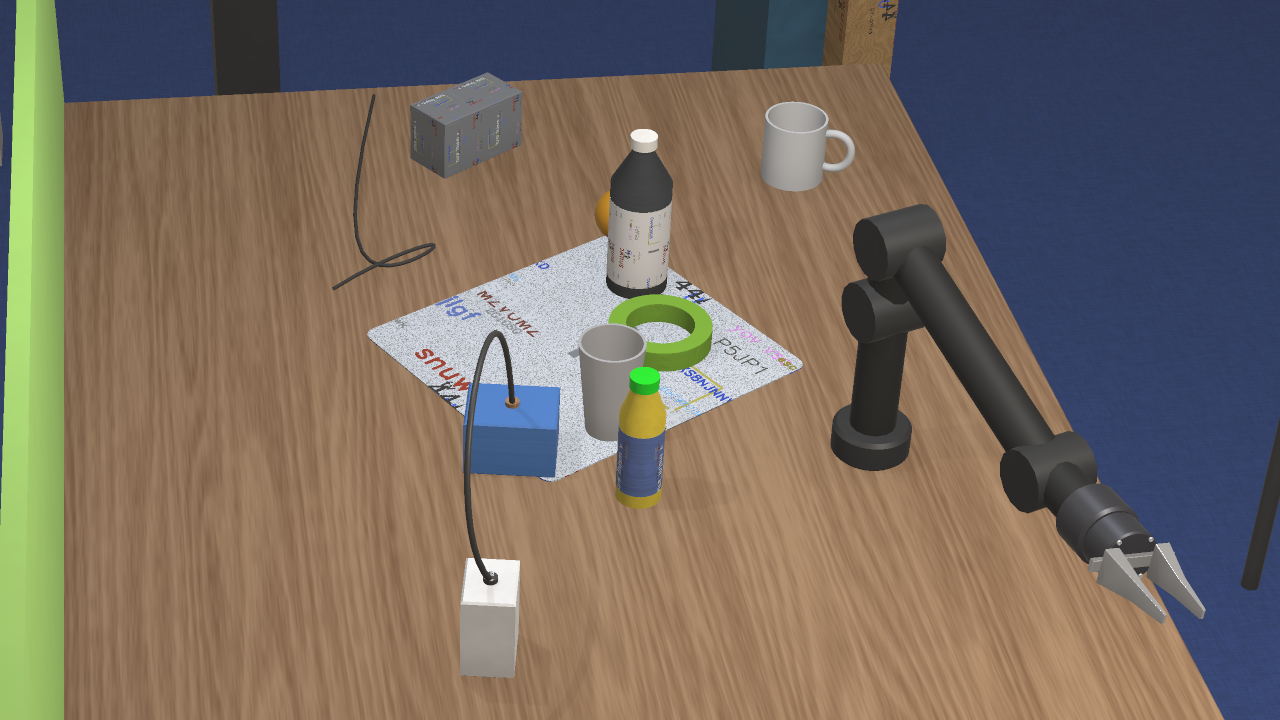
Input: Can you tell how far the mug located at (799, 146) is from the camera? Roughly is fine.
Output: Approx. 10 feet.
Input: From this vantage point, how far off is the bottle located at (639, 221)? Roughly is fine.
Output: Approx. 9 feet.
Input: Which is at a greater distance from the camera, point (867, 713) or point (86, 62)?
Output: Point (86, 62).
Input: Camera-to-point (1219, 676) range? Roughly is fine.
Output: Approx. 13 feet.
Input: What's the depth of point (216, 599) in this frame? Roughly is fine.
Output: Approx. 8 feet.
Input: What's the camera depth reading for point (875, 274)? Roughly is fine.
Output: Approx. 8 feet.
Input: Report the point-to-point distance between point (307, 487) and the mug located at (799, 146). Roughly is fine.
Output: Approx. 3 feet.
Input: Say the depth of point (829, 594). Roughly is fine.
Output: Approx. 8 feet.
